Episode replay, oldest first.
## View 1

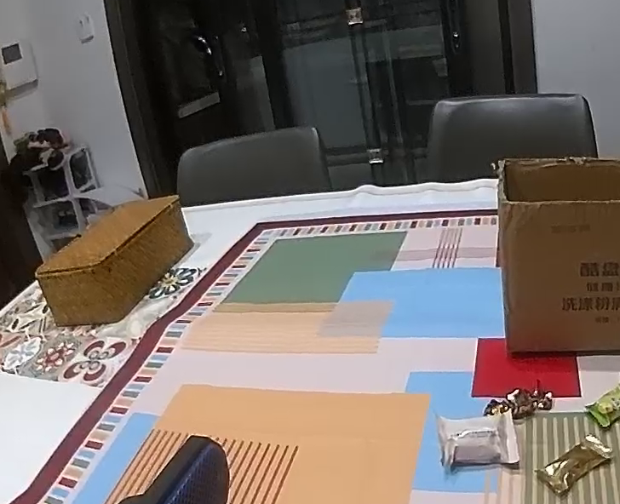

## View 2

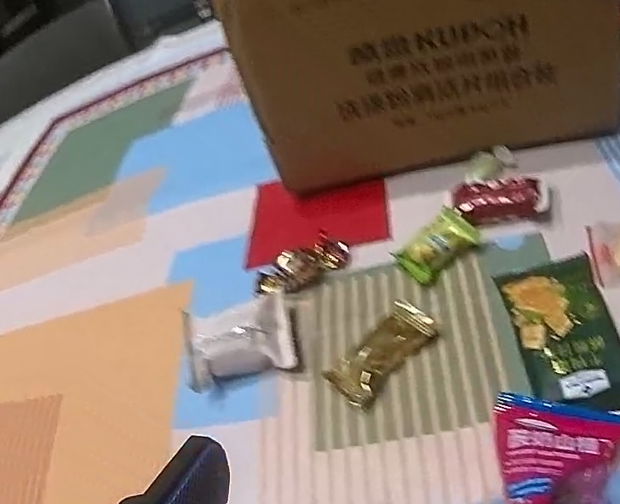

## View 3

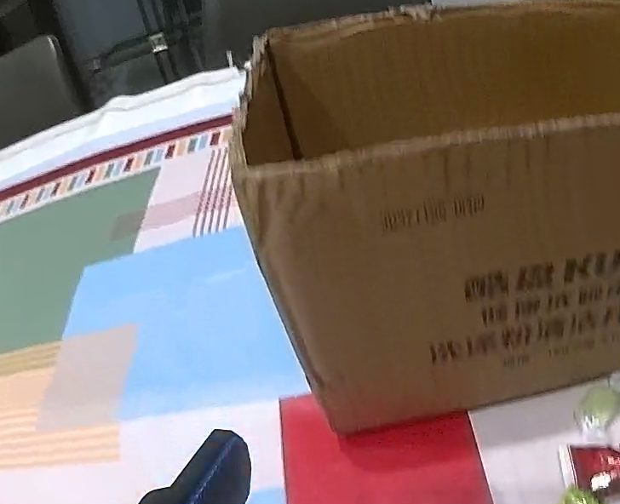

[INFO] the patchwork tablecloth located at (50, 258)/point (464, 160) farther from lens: patchwork tablecloth located at (50, 258)
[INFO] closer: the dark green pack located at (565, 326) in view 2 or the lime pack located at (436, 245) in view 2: dark green pack
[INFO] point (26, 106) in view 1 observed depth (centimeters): 219.8
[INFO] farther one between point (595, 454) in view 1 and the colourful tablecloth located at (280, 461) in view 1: colourful tablecloth located at (280, 461) in view 1
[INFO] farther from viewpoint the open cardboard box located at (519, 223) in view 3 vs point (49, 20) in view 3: point (49, 20) in view 3
